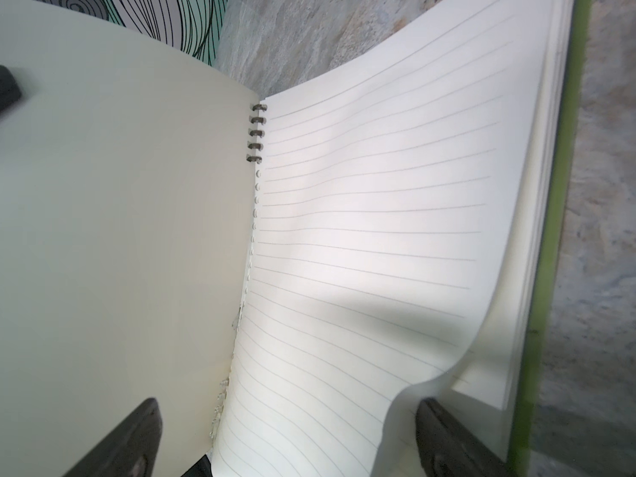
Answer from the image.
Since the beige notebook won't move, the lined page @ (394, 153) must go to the left in the image to meet it.
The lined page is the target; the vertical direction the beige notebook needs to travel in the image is up.
